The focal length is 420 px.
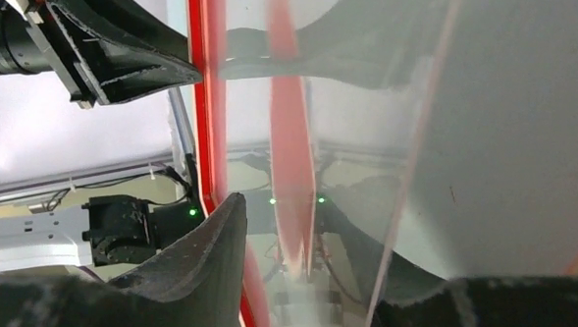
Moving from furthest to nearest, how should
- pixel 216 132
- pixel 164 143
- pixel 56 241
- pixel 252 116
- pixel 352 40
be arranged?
pixel 164 143, pixel 56 241, pixel 216 132, pixel 252 116, pixel 352 40

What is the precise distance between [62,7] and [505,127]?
0.28 meters

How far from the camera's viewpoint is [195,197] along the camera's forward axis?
598 mm

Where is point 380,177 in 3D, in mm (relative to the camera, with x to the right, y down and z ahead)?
(30, 4, 140)

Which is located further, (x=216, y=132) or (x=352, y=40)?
(x=216, y=132)

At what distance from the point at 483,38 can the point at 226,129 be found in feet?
0.88

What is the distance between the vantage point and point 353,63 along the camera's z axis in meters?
0.14

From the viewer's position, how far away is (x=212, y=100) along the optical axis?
365mm

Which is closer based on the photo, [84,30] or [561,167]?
[561,167]

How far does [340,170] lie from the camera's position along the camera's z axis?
0.17 metres

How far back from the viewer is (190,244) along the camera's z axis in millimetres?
96

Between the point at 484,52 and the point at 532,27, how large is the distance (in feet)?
0.04

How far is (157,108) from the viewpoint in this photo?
82.5cm

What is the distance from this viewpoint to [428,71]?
0.11 metres

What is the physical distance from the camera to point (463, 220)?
108mm

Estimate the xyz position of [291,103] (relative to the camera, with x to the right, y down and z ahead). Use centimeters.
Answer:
(0.1, -2.9, 20.2)

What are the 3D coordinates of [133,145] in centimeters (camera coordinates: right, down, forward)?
(-32.8, -3.8, 88.3)

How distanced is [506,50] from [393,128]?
0.151 feet

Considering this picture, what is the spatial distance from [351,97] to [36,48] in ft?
0.87

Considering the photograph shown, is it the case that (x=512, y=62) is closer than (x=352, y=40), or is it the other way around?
(x=512, y=62)

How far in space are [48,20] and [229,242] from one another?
26.5cm

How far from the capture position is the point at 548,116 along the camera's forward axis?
8.1 cm

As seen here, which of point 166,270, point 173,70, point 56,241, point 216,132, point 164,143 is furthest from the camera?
point 164,143
